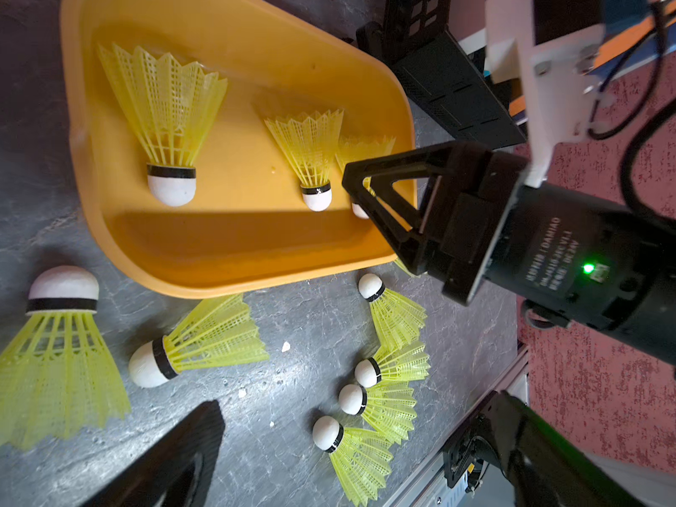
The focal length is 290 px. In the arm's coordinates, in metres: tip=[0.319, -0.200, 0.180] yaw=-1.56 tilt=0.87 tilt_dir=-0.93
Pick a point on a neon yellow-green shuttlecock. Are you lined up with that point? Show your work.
Neon yellow-green shuttlecock: at (214, 339)
Spot straight below the gripper: (231, 337)
Error right in the image ~ -0.007 m
Error up in the image ~ -0.001 m
Image right, in the arm's axes = (cos(yaw), sin(yaw)) = (cos(-1.56), sin(-1.56)) = (0.011, -1.000)
Image up, in the arm's axes = (-sin(yaw), cos(yaw)) = (1.000, 0.011)
Move = error right * image right + error up * image up = -0.007 * (0.011, -1.000) + (-0.001) * (1.000, 0.011) = (-0.001, 0.007) m
New position = tip + move = (0.319, -0.200) + (-0.001, 0.007) = (0.318, -0.193) m
Distance to move = sqrt((-0.001)**2 + 0.007**2) = 0.007 m
Lined up (within 0.02 m)? 0.007 < 0.02, so yes
